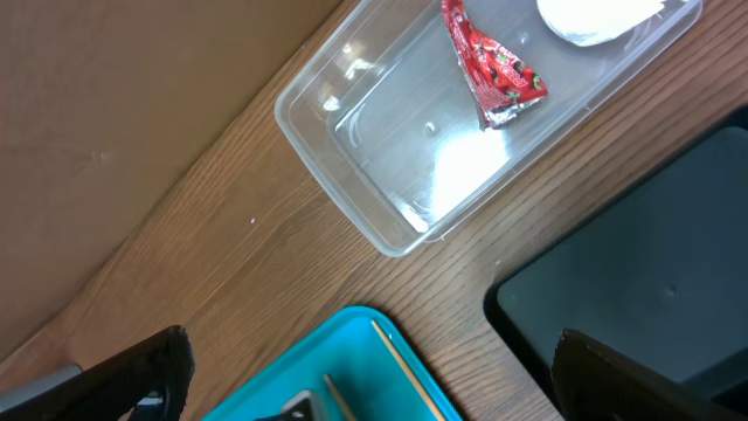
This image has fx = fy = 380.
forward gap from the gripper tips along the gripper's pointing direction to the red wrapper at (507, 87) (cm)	30
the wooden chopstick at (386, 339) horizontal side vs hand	right
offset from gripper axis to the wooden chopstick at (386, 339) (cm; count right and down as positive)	2, 23
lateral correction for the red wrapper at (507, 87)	right
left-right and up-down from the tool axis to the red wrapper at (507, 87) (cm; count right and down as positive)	13, -3
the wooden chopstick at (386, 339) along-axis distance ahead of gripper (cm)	25
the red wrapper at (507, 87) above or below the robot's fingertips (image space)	above
